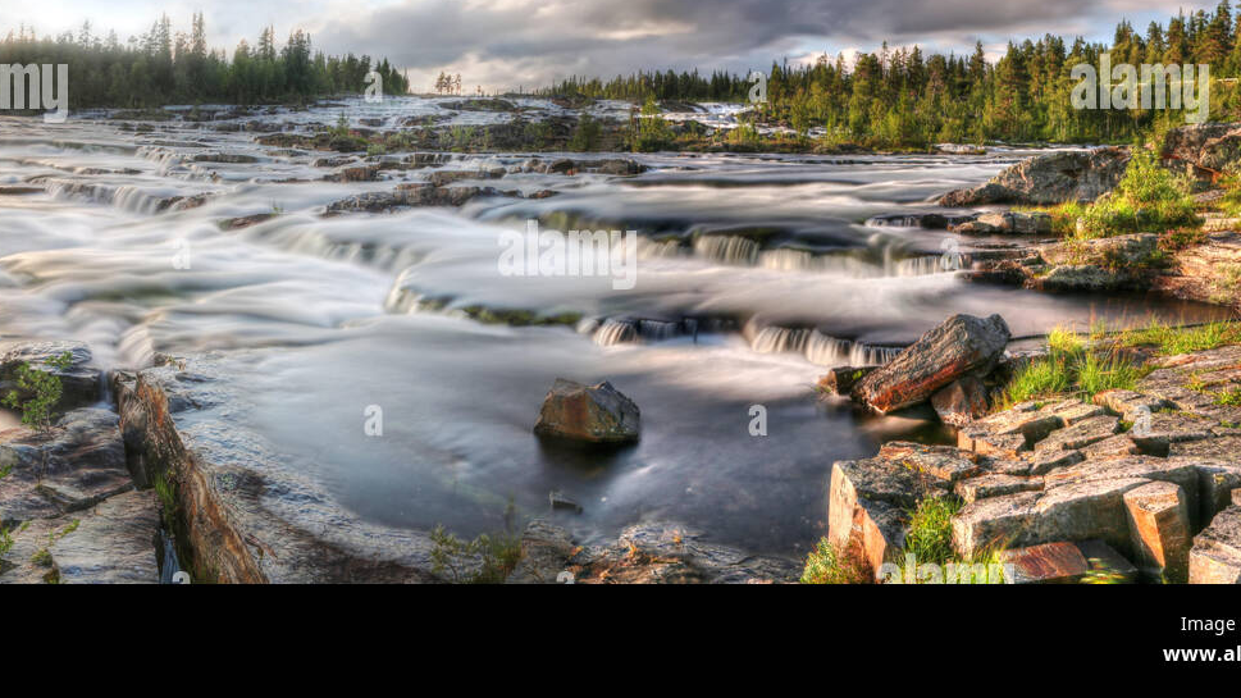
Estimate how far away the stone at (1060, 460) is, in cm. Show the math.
Opposite edges: (1028, 472), (1083, 453)
True size ≈ 39.6 cm
Apparent size = sqrt((1083 - 1028)^2 + (472 - 453)^2) = 58 px
Focal length ≈ 830 px
Distance = focal length * true size / apparent size = 830 * 39.6 / 58 = 566.7 cm
